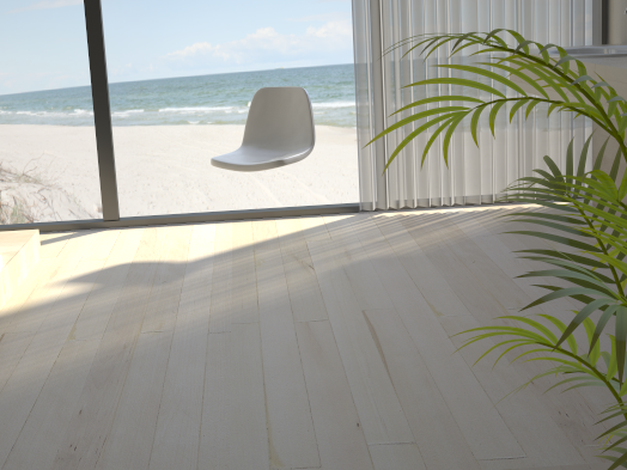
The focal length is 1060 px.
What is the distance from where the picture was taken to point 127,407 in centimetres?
287

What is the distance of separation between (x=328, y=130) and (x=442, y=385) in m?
12.7

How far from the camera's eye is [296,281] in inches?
160

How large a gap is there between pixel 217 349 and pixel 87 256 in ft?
5.04

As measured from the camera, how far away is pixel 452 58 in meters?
5.11

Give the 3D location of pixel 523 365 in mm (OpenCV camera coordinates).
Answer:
(598, 372, 3055)

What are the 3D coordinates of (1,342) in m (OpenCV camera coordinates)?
(-1.03, 0.36, 3.48)

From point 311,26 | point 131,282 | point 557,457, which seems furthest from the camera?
point 311,26

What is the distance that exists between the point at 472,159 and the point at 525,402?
2.56 metres

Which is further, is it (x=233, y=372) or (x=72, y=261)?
(x=72, y=261)

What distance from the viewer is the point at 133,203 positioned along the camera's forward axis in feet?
50.8

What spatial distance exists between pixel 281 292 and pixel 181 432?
51.1 inches

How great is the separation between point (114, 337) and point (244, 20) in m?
12.1

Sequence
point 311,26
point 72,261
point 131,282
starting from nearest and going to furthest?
point 131,282 → point 72,261 → point 311,26

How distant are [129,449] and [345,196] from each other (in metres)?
13.2

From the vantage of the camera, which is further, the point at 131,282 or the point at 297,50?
the point at 297,50

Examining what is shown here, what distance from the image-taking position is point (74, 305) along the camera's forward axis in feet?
12.8

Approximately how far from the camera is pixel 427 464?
2443mm

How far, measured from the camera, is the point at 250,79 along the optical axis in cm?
1532

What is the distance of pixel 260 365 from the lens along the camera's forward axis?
124 inches

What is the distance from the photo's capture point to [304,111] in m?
4.81

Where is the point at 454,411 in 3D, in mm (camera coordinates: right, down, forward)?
(359, 454, 2741)

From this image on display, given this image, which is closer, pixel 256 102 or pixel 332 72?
pixel 256 102
